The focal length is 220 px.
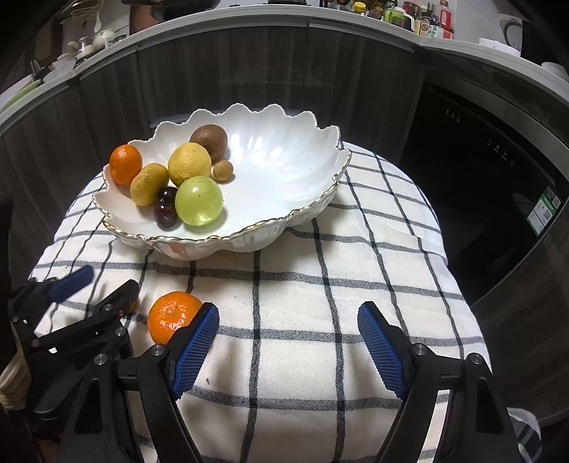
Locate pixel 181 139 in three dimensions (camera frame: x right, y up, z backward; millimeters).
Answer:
(-163, 161, -281)

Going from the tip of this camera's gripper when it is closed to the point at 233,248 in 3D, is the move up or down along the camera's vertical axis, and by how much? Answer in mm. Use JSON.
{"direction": "up", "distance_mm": 34}

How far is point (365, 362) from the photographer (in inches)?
5.54

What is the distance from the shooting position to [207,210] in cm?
19.1

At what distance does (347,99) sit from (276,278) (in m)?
0.70

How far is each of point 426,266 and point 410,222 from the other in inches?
2.57

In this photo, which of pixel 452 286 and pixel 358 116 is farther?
pixel 358 116

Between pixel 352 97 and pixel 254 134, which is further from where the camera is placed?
pixel 352 97

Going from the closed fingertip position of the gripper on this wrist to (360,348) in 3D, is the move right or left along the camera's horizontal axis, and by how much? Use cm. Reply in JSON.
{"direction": "right", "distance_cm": 5.4}

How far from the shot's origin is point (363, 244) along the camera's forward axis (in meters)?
0.21

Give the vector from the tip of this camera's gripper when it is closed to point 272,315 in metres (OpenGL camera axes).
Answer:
(-0.013, -0.019, -0.036)

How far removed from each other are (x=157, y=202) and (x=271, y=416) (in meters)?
0.22

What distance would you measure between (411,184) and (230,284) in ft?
0.99

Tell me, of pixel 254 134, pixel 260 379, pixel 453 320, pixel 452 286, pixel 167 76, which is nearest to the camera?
pixel 260 379

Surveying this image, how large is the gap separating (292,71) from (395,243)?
25.44 inches

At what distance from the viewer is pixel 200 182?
186 mm

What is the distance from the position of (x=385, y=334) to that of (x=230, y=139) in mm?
335

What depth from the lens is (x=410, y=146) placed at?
25.46 inches

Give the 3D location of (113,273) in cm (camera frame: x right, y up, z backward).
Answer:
(-18.1, -3.0, -17.4)

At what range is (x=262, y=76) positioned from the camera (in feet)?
1.82

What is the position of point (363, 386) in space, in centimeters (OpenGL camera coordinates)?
(5.5, -10.3, -12.8)

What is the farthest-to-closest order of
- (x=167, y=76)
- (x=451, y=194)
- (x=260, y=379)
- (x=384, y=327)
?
(x=167, y=76) > (x=451, y=194) > (x=260, y=379) > (x=384, y=327)

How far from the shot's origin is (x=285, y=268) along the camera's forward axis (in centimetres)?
19.3

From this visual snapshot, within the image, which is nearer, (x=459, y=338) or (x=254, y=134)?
(x=459, y=338)

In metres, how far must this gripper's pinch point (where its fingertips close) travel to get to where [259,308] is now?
0.05

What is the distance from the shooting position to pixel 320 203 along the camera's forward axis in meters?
0.16

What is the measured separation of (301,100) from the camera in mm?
621
